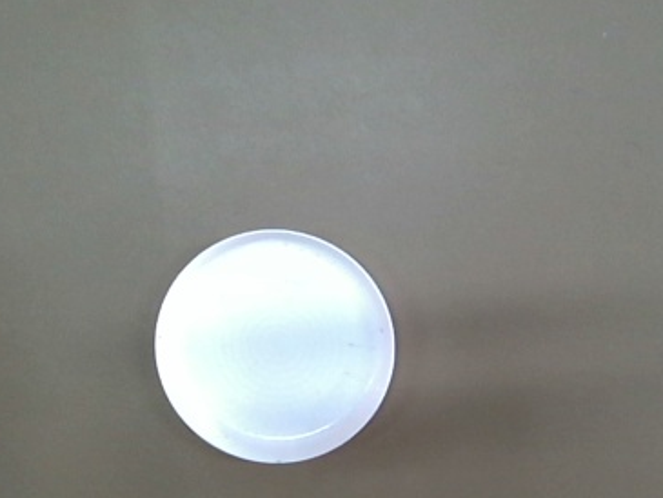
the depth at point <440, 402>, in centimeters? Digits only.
56.1

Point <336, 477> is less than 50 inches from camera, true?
Yes

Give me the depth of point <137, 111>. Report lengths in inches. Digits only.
21.8

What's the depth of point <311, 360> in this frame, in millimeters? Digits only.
559

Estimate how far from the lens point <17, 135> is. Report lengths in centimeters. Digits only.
55.7

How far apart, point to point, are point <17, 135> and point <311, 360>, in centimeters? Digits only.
28.3

